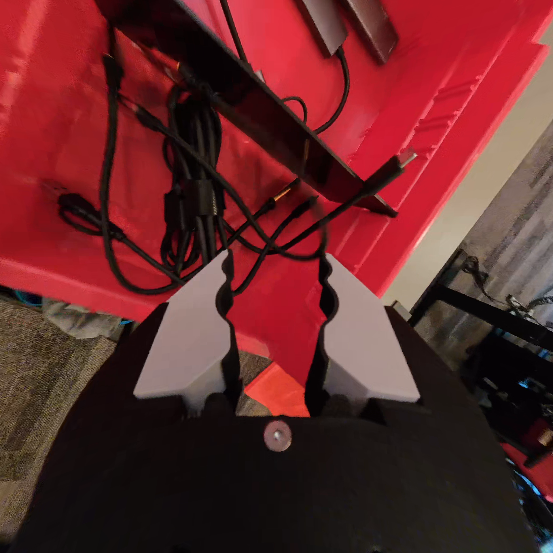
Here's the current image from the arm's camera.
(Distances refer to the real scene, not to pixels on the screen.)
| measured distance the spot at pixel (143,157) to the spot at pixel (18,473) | 153.6 cm. |
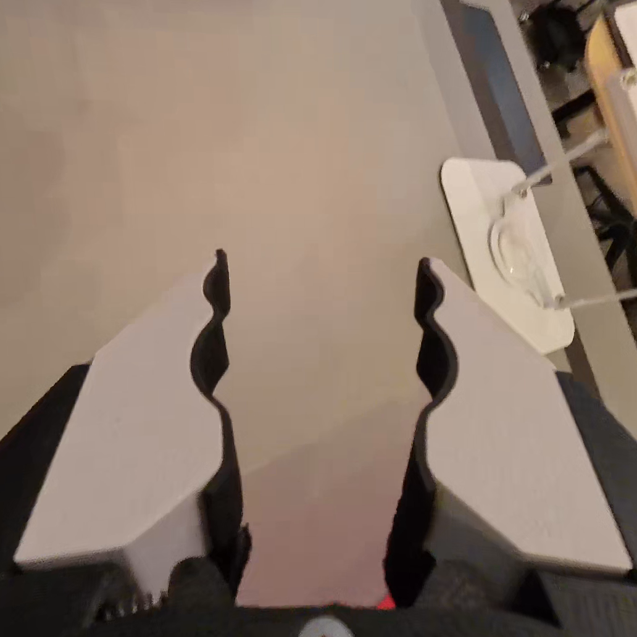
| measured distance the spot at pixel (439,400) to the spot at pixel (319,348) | 28.7 cm. |
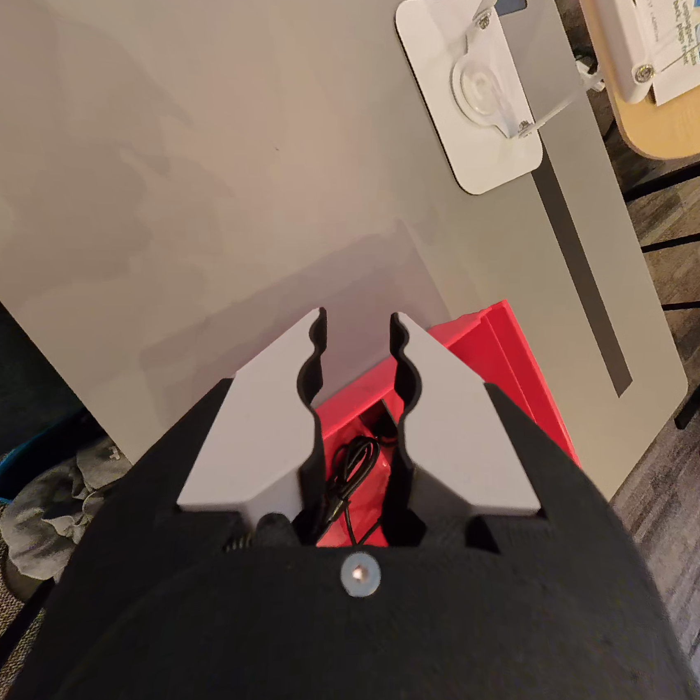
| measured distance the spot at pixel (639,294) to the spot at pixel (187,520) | 72.2 cm. |
